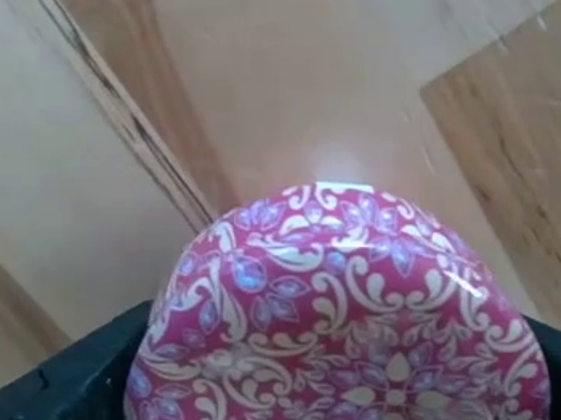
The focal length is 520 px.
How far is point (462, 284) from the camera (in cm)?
6.7
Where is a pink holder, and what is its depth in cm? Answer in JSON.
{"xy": [339, 390], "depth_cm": 7.2}
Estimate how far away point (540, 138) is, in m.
0.10
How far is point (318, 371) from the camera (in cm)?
7.1
